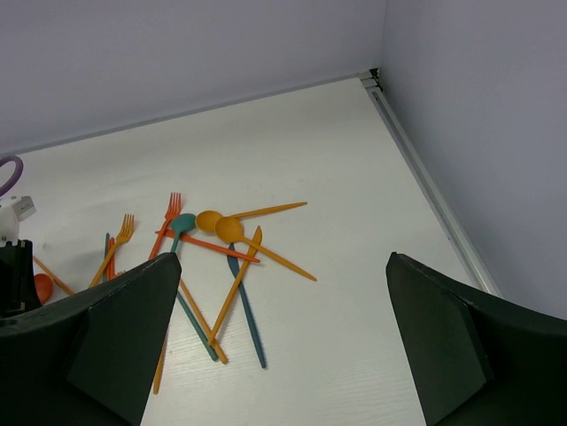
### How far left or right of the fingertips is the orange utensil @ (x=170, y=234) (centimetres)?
left: 17.4 centimetres

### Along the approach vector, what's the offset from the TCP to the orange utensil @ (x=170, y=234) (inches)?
9.8 inches

